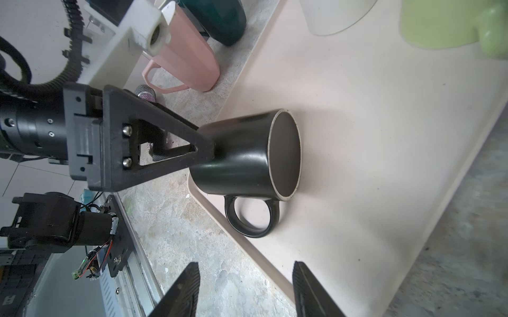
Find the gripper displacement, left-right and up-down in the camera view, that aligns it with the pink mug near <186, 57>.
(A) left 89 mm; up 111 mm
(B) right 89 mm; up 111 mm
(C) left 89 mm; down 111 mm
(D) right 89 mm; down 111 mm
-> (A) left 89 mm; up 111 mm
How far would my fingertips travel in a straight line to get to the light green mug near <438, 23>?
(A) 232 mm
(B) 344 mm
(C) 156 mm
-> (A) 232 mm
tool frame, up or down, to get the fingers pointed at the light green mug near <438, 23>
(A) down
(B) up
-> (B) up
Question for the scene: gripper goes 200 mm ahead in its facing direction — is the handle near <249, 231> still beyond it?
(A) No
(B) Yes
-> (A) No
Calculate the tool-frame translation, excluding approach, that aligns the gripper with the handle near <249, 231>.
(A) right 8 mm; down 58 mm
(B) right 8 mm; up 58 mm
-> (A) right 8 mm; down 58 mm
